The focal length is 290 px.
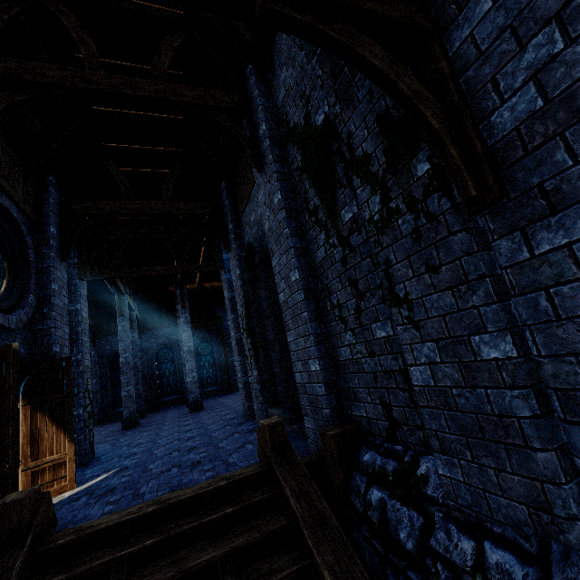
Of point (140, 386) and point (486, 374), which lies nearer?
point (486, 374)

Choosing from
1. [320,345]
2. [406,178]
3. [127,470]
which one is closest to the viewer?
[406,178]

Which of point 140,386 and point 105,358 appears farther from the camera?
point 105,358

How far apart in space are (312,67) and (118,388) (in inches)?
924

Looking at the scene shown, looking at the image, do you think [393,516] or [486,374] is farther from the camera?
[393,516]

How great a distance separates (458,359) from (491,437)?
21.6 inches

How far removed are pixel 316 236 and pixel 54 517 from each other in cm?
507

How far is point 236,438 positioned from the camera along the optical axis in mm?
7219

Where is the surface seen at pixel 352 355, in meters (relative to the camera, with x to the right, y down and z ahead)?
(0.86, 0.92, 4.04)

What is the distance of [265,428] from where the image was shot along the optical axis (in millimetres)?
4152

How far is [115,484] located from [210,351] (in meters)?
18.6

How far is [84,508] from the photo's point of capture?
462 centimetres

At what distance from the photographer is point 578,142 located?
1.45m

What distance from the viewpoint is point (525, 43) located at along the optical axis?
5.29ft

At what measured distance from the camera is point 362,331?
3748 millimetres

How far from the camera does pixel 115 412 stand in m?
19.9

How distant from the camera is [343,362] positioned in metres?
4.25

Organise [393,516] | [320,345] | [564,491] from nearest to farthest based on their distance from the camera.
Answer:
[564,491] → [393,516] → [320,345]

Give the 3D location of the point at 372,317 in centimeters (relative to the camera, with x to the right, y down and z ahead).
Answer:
(101, 34, 353)

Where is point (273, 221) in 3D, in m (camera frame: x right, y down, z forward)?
(-0.32, -1.30, 5.49)

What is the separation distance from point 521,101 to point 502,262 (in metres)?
0.92

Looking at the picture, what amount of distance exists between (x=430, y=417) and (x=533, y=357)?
0.98 meters

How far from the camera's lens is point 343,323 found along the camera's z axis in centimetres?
416
